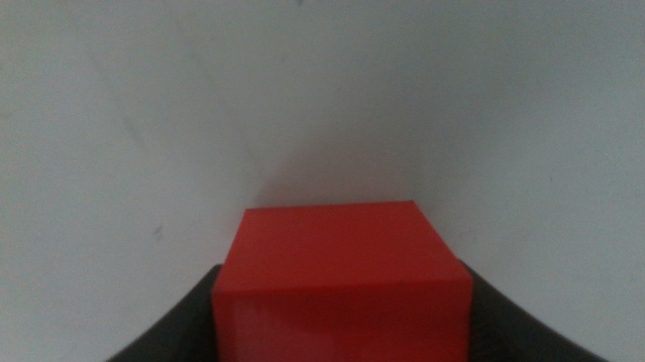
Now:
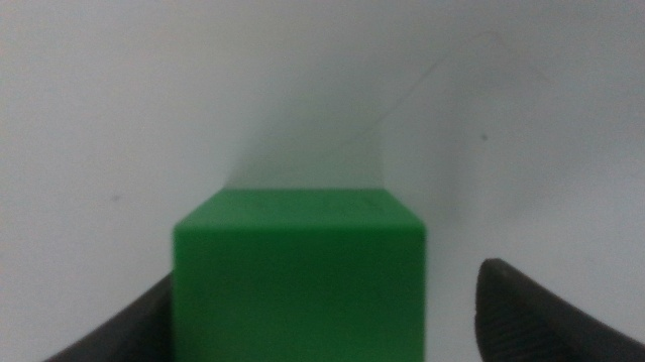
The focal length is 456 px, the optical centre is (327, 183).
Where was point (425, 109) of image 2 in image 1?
out of view
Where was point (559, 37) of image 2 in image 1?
out of view
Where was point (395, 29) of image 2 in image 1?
out of view
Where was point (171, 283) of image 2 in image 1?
on the gripper
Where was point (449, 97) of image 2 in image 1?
out of view
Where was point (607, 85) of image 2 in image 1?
out of view
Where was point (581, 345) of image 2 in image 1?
on the gripper
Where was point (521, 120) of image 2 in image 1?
out of view
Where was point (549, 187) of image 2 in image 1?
out of view
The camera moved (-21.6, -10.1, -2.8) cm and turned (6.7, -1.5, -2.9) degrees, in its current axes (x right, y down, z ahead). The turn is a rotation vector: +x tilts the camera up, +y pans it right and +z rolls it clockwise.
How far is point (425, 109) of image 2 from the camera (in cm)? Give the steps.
Same point in image 1: out of view, so can't triangulate
Depth ≈ 14.4 cm
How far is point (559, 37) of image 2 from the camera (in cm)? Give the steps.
Same point in image 1: out of view, so can't triangulate
Depth ≈ 14.3 cm
